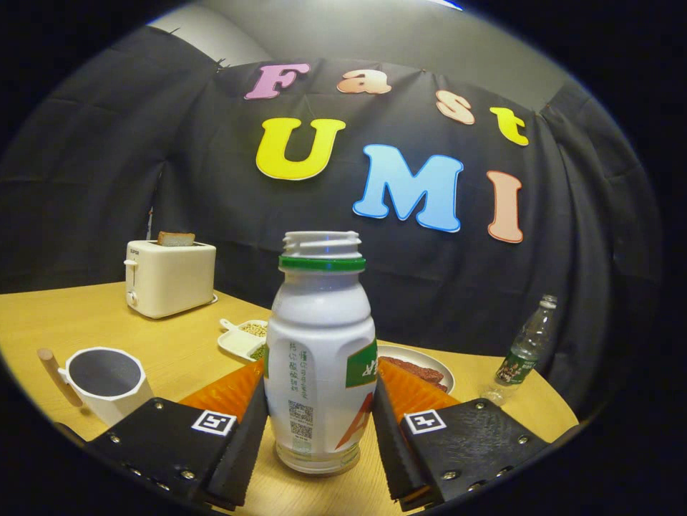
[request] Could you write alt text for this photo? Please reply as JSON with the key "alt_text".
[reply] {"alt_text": "A black gripper around an open white bottle at a wooden table, with a toaster, a mug and dishes of food nearby and colourful letters on a dark curtain behind."}
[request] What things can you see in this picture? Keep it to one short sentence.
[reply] A gripper, two bottles, a toaster with bread, a mug, some dishes of food, a wooden table and colourful letters on a black curtain.
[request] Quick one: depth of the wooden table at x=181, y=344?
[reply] 29.8 centimetres
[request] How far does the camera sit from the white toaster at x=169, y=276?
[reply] 37.2 centimetres
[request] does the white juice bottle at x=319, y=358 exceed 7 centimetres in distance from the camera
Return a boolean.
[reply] True
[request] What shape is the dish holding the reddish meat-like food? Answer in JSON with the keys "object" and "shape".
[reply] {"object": "dish with reddish food", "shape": "round"}
